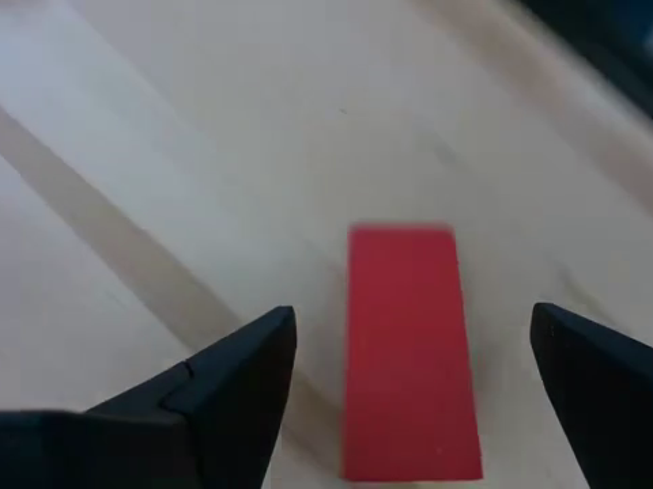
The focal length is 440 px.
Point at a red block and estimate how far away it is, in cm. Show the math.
Position in the image: (412, 442)
Opposite edges: (348, 353), (467, 353)
Apparent size = 467 − 348 = 119 px
Physical size ≈ 2.9 cm
Distance = focal length × physical size / apparent size = 440 × 2.9 / 119 = 10.7 cm
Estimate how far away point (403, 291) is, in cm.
11.4
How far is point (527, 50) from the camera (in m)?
0.141
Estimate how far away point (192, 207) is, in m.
0.127
